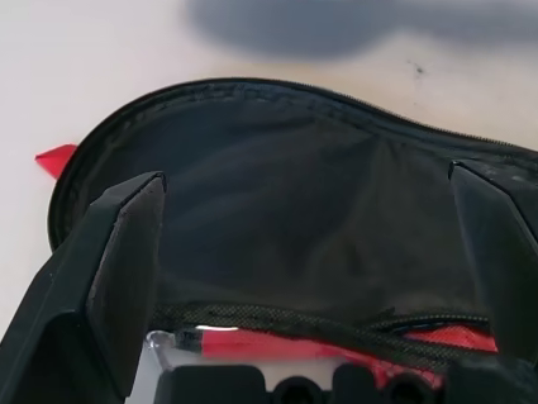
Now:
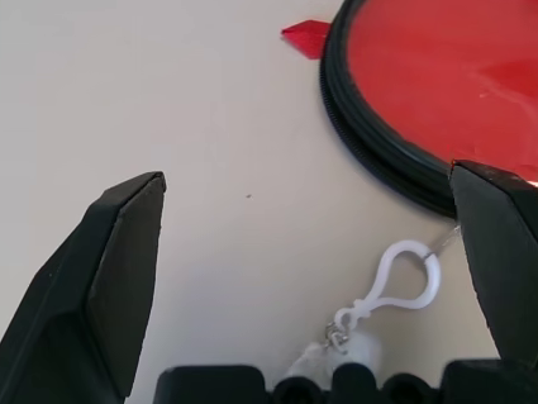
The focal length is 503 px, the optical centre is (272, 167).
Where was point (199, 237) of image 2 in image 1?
hidden
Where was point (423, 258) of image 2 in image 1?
hidden
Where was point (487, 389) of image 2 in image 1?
on the gripper
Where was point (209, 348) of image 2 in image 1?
out of view
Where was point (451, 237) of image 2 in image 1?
hidden
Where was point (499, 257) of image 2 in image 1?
on the gripper
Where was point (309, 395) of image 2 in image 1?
on the gripper
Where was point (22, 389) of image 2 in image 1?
on the gripper
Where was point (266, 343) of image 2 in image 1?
out of view
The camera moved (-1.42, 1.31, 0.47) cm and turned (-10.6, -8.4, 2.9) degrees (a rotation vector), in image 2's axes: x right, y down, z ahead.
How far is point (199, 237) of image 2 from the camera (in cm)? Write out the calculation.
Match in image 1: hidden, so can't triangulate
Depth by eye ≈ 20.8 cm
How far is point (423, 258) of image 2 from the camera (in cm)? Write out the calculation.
Match in image 1: hidden, so can't triangulate
Depth by eye ≈ 19.3 cm
